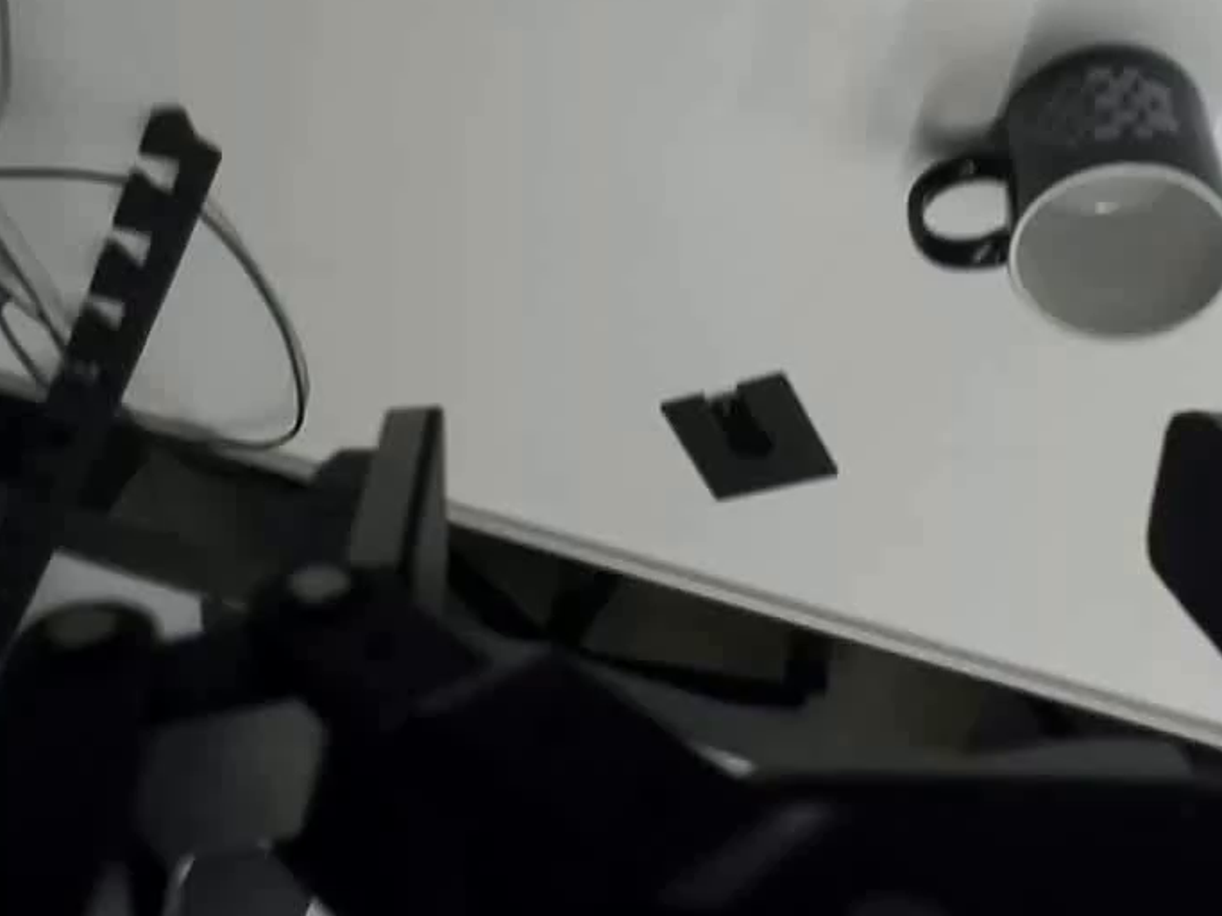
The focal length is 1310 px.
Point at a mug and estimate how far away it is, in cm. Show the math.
Location: (1119, 242)
Opposite edges: (1004, 108), (1193, 316)
Size in the image = √((1193 − 1004)² + (316 − 108)²) = 281 px
Actual size ≈ 11.7 cm
Depth = focal length × actual size / size in the image = 1310 × 11.7 / 281 = 54.5 cm
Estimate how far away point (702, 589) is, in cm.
85.0
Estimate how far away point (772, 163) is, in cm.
64.5
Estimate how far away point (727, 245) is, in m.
0.683
